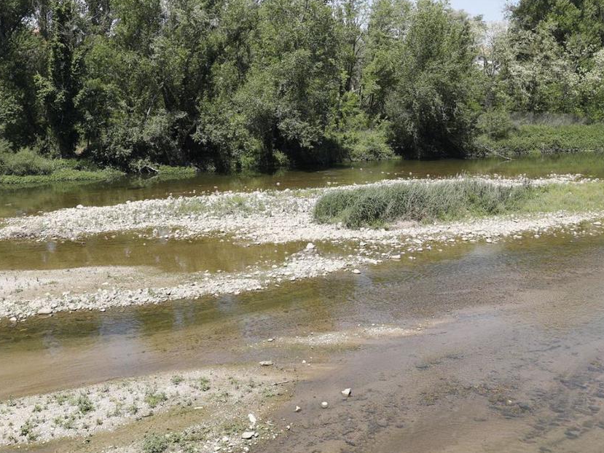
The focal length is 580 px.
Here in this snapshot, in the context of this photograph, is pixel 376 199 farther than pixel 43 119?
No

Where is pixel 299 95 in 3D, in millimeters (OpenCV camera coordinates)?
(-153, -10926, 48344)

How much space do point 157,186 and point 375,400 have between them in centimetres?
3330

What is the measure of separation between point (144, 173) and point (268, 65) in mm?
13742

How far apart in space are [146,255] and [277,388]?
40.7 feet

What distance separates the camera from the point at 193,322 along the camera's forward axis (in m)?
15.4

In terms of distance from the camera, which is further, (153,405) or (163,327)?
(163,327)

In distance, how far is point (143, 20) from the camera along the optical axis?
4674cm

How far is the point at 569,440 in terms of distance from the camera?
30.7 ft

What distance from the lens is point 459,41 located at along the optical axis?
184ft

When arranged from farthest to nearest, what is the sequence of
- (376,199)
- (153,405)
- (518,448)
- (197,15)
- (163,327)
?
(197,15) > (376,199) > (163,327) > (153,405) > (518,448)

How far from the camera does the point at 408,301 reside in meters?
16.3

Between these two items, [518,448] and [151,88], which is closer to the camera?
[518,448]

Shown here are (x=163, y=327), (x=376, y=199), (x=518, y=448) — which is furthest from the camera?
(x=376, y=199)

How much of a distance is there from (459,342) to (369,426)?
416 cm

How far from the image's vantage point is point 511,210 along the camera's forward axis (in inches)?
1025

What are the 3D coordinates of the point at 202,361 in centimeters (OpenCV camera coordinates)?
(-218, 298, 1302)

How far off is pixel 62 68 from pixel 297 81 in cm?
1910

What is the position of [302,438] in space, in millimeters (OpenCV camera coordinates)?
(8, 3539, 9802)

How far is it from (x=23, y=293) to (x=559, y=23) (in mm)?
65571

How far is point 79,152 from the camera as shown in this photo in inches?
2119

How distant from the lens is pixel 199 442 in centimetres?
975

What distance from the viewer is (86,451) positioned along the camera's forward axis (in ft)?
31.9
